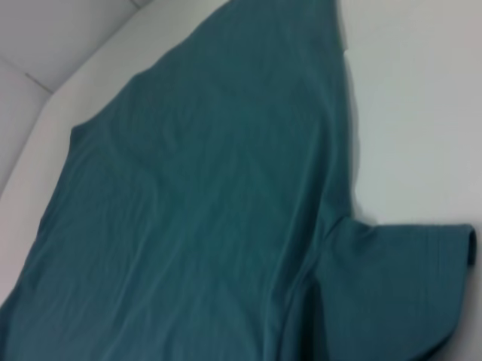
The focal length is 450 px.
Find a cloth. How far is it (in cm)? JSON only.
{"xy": [199, 237], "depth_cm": 38.1}
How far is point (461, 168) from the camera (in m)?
0.25
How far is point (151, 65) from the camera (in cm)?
73.3
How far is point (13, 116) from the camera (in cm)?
110.9
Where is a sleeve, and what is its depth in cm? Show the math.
Position in the image: (392, 280)
Edge pixels: (320, 287), (462, 296)
Apparent span = √((462 − 320)² + (296 − 287)²) = 142 px
True span ≈ 7.7 cm
Depth = focal length × true span / apparent span = 450 × 7.7 / 142 = 24.4 cm
